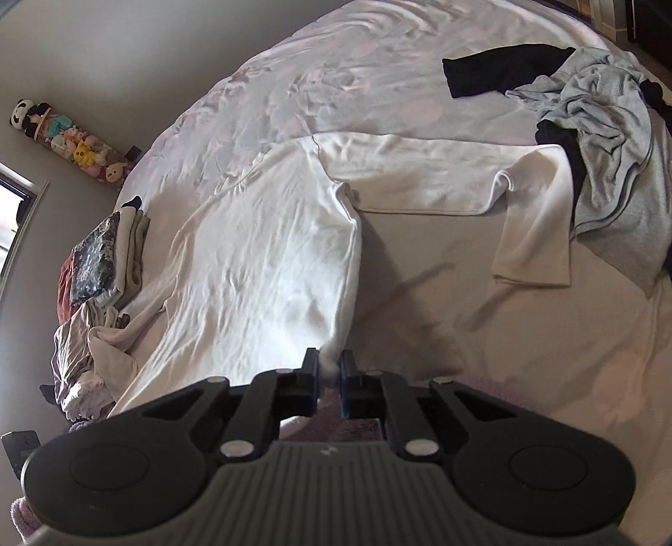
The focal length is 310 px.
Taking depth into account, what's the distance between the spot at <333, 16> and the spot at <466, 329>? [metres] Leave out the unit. 1.155
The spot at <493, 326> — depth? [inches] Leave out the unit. 11.6
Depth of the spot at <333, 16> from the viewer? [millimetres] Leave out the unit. 837
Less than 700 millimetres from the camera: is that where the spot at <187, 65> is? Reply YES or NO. NO
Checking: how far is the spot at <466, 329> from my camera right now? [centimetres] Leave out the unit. 30.9
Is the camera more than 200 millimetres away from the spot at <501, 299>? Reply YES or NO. YES
